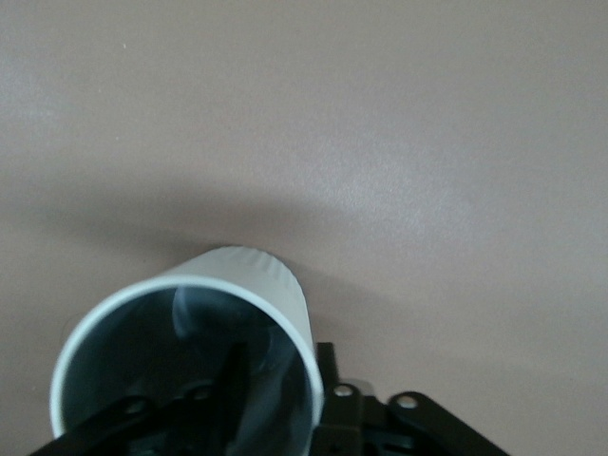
Give me the range from the camera to the point at 189,27. Round it. 18 centimeters
Give me the range from the camera to the point at 266,68. Round it. 18 centimeters
Give me the range from the camera to the point at 373,91. Round it. 18 centimeters
Give me the range from the camera to the point at 496,210. Round it. 19 centimeters
Give me the range from the camera to the point at 511,297. Round it. 20 centimeters
Give me the range from the camera to the point at 236,415. Round it. 13 centimeters
please estimate depth for the point at 583,386
Round it. 20 centimeters
Determine the distance from the point at 511,297 to the point at 373,91. Round it. 13 centimeters
